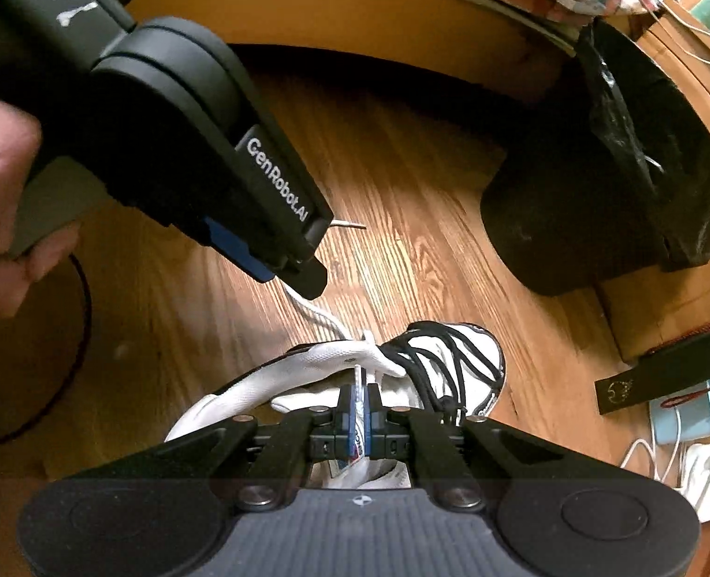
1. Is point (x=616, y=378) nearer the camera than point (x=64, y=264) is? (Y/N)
N
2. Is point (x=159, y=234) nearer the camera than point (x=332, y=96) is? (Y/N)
Y
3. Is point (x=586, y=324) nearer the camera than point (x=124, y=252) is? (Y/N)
N
